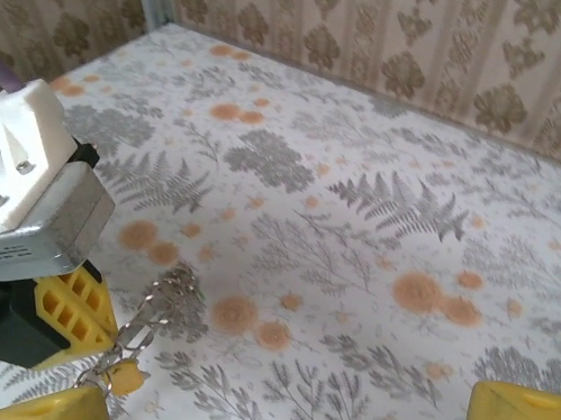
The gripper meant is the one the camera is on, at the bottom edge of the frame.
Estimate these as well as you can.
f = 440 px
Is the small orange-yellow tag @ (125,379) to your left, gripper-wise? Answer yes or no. Yes.
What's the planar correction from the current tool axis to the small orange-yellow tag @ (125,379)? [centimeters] Left 10.5 centimeters / down 13.7 centimeters.
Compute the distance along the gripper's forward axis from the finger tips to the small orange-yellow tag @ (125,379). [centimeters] Approx. 15.6 centimeters.
